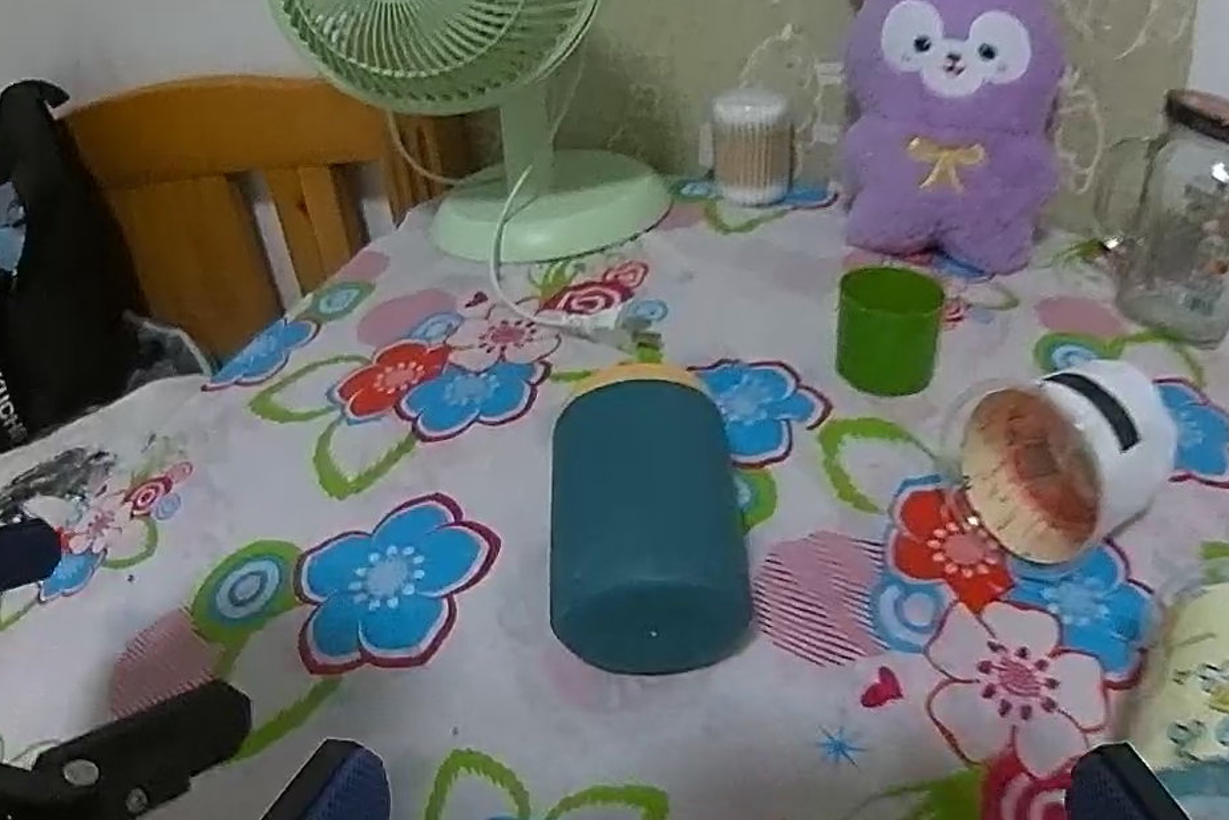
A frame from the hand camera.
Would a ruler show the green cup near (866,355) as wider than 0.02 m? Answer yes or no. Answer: yes
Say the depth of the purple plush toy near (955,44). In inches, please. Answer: 17 in
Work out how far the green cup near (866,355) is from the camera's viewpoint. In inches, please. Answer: 15 in
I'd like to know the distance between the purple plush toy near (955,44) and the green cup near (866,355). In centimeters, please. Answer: 23 cm
